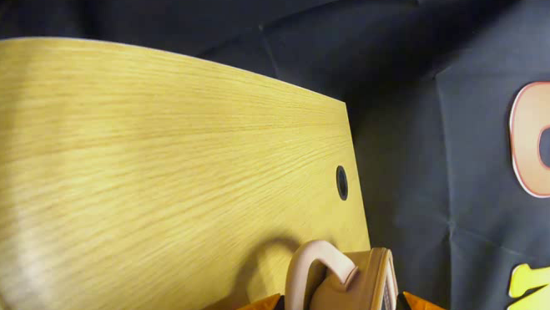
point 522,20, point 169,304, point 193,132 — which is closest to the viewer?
point 169,304

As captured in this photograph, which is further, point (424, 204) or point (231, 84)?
point (424, 204)

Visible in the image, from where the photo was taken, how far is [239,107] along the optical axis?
0.566 feet

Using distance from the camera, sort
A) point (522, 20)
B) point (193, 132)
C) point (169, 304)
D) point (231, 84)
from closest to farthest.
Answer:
point (169, 304)
point (193, 132)
point (231, 84)
point (522, 20)

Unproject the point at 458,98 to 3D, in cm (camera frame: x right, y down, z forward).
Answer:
(29.4, -11.9, 35.5)

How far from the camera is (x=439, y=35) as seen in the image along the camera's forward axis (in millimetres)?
341

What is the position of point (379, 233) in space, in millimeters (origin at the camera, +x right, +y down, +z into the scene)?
(193, 169, 451)

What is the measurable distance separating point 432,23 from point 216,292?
487mm

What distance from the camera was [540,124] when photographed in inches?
11.46

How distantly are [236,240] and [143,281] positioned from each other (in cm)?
6.9

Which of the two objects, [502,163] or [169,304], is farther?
[502,163]

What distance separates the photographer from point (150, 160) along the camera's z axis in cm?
10.7

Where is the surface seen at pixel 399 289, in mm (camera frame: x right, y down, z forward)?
(247, 324, 445)

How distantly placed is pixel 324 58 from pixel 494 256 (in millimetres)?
548

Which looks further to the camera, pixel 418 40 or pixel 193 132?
pixel 418 40

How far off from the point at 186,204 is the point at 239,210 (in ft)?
0.142

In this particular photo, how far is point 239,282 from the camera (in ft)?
0.457

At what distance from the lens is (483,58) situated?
31.9 cm

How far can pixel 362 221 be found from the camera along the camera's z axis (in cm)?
43.3

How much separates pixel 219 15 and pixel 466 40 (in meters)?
0.403

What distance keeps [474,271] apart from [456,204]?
0.187 meters

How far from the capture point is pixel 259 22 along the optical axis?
38.3cm

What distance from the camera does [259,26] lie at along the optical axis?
38.9cm
